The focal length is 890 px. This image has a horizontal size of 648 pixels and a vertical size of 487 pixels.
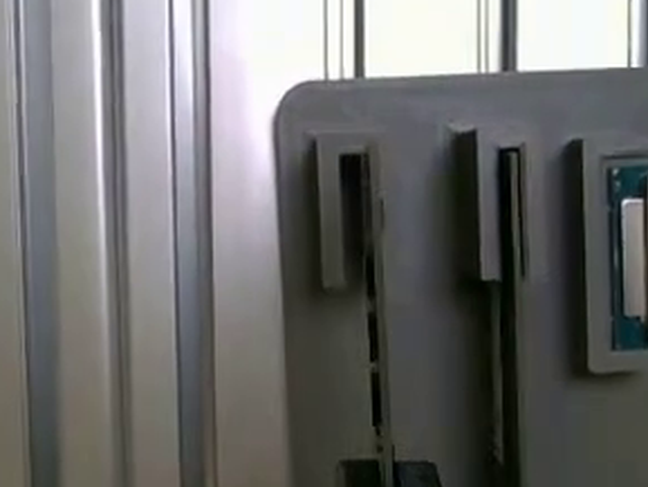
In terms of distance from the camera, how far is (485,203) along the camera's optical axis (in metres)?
0.20

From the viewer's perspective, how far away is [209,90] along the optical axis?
227 mm

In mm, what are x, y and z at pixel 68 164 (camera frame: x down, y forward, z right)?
(-20, 227, -66)

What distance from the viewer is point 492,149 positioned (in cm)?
20.2

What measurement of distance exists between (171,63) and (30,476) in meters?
0.11

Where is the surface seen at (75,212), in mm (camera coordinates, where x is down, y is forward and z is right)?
(-8, 227, -64)

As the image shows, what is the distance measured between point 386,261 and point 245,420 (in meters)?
0.06

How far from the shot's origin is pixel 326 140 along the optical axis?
210 mm

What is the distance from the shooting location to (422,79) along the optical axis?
0.22 m

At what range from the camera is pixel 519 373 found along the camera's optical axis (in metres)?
0.20

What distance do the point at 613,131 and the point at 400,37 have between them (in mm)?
59

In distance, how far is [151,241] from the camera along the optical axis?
228 millimetres

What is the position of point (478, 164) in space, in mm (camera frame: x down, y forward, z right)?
(-18, 202, 35)

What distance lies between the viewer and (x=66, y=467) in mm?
228

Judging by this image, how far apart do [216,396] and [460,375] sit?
0.207 feet

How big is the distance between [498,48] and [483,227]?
0.06 metres

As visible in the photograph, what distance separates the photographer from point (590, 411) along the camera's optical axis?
226 millimetres

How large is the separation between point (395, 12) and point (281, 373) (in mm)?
98
